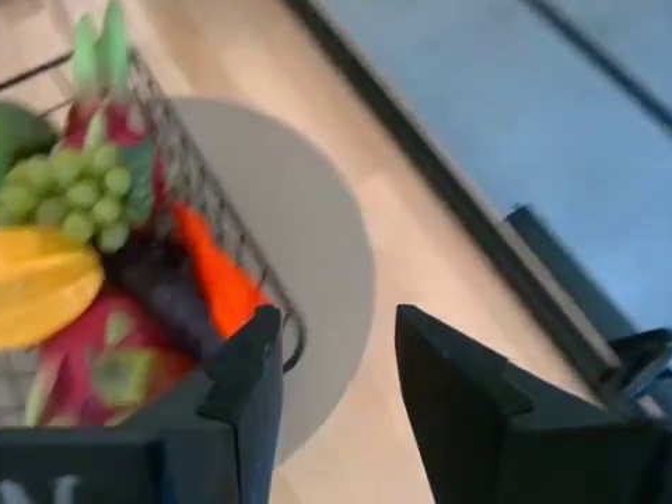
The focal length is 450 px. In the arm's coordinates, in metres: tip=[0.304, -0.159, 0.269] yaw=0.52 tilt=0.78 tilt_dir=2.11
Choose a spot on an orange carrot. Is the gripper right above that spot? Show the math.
Orange carrot: pixel (212, 275)
Going straight down, the gripper lands at: (309, 415)
Gap right in the image ≈ -0.066 m
Gap up in the image ≈ 0.080 m
Image right, in the arm's axes = (cos(yaw), sin(yaw)) = (cos(0.52), sin(0.52)) = (0.868, 0.497)
Image up, in the arm's axes = (-sin(yaw), cos(yaw)) = (-0.497, 0.868)
Move = gap right × image right + gap up × image up = -0.066 × (0.868, 0.497) + 0.080 × (-0.497, 0.868) = (-0.097, 0.037) m
Goal = tip + move = (0.304, -0.159) + (-0.097, 0.037) = (0.207, -0.122) m
Distance to move = √((-0.097)² + 0.037²) = 0.104 m
Lined up (within 0.02 m)? 0.104 ≥ 0.02, so no
